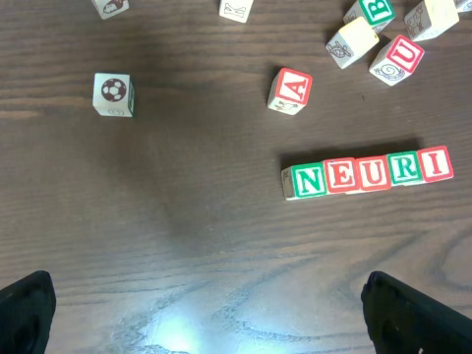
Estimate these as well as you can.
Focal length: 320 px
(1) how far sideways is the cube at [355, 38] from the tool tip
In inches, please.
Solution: Right 6 inches.
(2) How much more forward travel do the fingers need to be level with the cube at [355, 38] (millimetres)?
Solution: 255 millimetres.
